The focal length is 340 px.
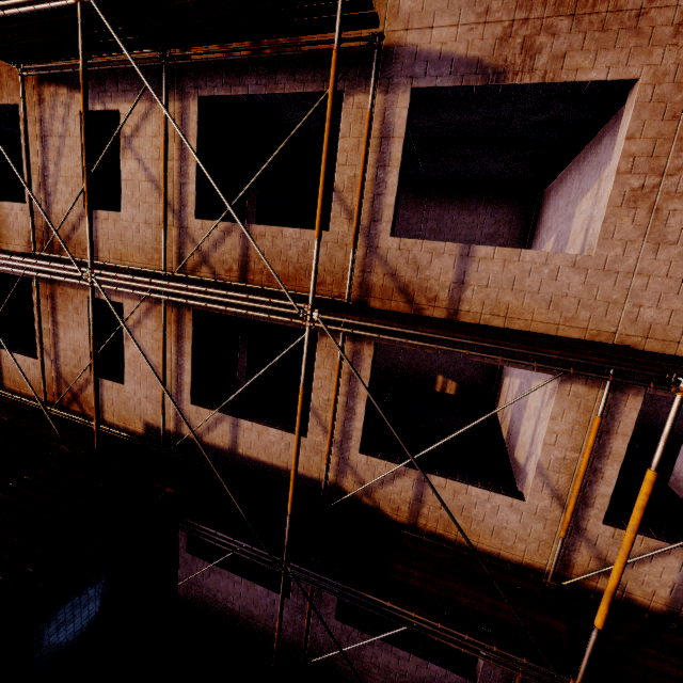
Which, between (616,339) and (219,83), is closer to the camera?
(616,339)

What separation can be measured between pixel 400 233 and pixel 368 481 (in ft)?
32.2

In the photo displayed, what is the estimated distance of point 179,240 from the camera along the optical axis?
23.2 ft

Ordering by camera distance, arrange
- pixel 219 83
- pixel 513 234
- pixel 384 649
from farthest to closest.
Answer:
pixel 513 234 → pixel 384 649 → pixel 219 83

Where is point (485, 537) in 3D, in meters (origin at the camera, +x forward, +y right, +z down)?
(6.00, 2.52, 3.44)

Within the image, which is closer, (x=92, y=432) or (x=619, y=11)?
(x=619, y=11)

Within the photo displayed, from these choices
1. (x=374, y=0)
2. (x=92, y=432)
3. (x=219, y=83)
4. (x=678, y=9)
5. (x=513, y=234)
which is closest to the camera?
(x=678, y=9)

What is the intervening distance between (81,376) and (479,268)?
9.69 metres

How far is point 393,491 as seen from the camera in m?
6.44

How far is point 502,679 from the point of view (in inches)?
250

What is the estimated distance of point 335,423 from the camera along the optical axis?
6594mm

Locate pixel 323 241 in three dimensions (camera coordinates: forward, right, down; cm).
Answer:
(607, -31, -177)

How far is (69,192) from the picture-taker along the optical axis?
25.7ft

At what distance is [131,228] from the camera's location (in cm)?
743

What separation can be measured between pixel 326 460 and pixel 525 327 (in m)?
4.19

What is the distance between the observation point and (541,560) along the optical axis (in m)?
5.75

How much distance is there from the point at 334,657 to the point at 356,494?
414 cm

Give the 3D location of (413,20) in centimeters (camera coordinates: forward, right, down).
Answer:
(505, 107, -475)

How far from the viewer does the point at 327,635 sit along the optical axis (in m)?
7.54

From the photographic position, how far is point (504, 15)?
185 inches

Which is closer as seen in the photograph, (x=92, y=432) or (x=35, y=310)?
(x=92, y=432)

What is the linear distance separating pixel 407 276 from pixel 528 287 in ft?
6.01

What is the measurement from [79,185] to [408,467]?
368 inches
